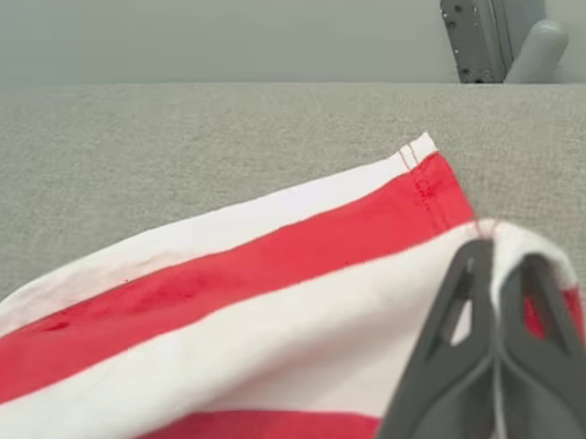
I want to know how far the spot at pixel (577, 100) is from the camera. Use cm. Reply in plain English. Roughly 32.2 cm from the viewpoint.
Which of the spot at pixel (117, 150) and the spot at pixel (310, 0) is the camera farther from? Reply in plain English. the spot at pixel (310, 0)
Along the viewing direction, how far away is the spot at pixel (72, 210)? Use cm. Reply in plain English. It's about 38.9 cm away.
What's the depth to the spot at pixel (4, 128)? Use cm. Reply in plain English. 48.3 cm.
Give me the depth of the spot at pixel (174, 94). Use cm. Reply in plain English. I'd estimate 45.0 cm.
From the viewpoint of this shot, is the spot at pixel (578, 23) under 30 cm away? (Y/N) N
